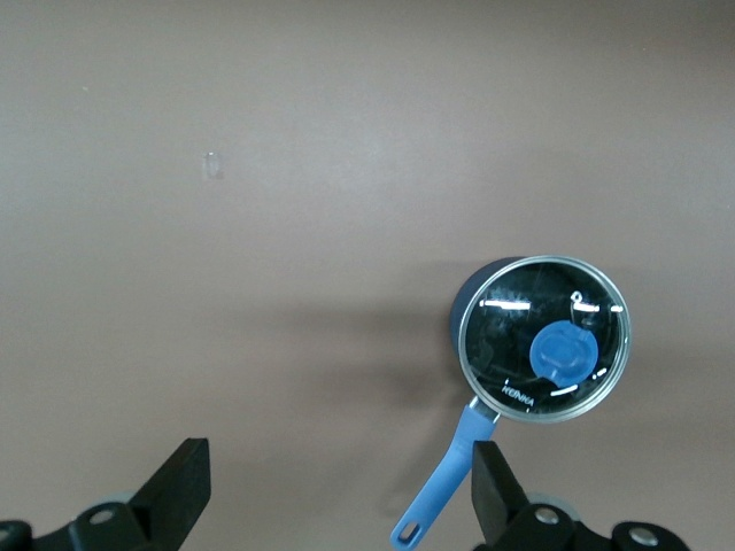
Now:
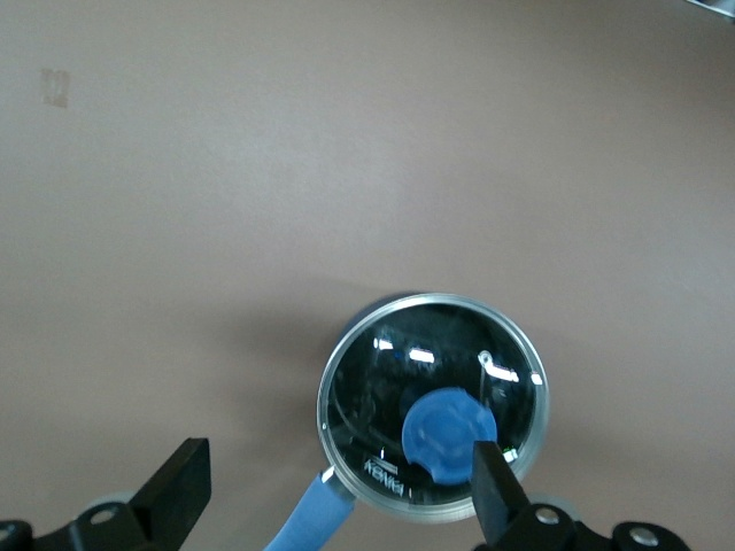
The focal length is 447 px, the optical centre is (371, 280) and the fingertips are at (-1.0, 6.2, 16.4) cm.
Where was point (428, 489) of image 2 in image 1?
[543, 405]
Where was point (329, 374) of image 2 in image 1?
[463, 329]
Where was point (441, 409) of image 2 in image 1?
[554, 337]
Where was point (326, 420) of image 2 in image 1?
[467, 362]
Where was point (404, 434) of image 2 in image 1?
[532, 358]
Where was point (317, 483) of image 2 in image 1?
[467, 410]
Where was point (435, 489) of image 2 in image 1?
[548, 403]
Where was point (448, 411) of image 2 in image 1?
[559, 337]
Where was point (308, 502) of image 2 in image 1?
[464, 424]
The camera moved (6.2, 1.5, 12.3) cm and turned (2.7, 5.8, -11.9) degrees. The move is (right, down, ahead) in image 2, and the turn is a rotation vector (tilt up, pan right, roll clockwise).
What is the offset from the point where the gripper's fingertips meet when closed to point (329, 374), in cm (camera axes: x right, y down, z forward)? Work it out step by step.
In image 1: (463, 329)
Lens distortion: small
Without the rotation = (463, 329) rotated by (-2.7, -5.8, 11.9) degrees = (403, 363)
Shift in x = 403 - 329 = 74 px
Pixels from centre = 403 - 371 = 32 px
Depth = (focal length * move right - pixels from centre * move ahead) / shift = (447 * 6.2 - 32 * 12.3) / 74 = (2771.4 - 393.6) / 74 = 2377.8 / 74 = 32.1 cm
Right of the camera = (x - centre x) * depth / focal length = (329 - 371) * 32.1 / 447 = -3.0 cm
Down from the camera = (y - centre y) * depth / focal length = (374 - 280) * 32.1 / 447 = 6.8 cm
From the fingertips = (right, down, depth) - fingertips = (-3.0, 6.8, 32.1) - (-1.0, 6.2, 16.4) = (-2.0, 0.6, 15.7) cm
Would the fingertips close on that exact spot? no
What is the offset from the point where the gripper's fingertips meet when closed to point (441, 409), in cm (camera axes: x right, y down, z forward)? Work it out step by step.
In image 1: (554, 337)
Lens distortion: small
Without the rotation = (554, 337) rotated by (-2.7, -5.8, 11.9) degrees = (488, 387)
Shift in x = 488 - 441 = 47 px
Pixels from centre = 488 - 371 = 117 px
Depth = (focal length * move right - pixels from centre * move ahead) / shift = (447 * 6.2 - 117 * 12.3) / 47 = (2771.4 - 1439.1) / 47 = 1332.3 / 47 = 28.3 cm
Right of the camera = (x - centre x) * depth / focal length = (441 - 371) * 28.3 / 447 = 4.4 cm
Down from the camera = (y - centre y) * depth / focal length = (409 - 280) * 28.3 / 447 = 8.2 cm
From the fingertips = (right, down, depth) - fingertips = (4.4, 8.2, 28.3) - (-1.0, 6.2, 16.4) = (5.4, 2.0, 11.9) cm
Would the fingertips close on that exact spot? no
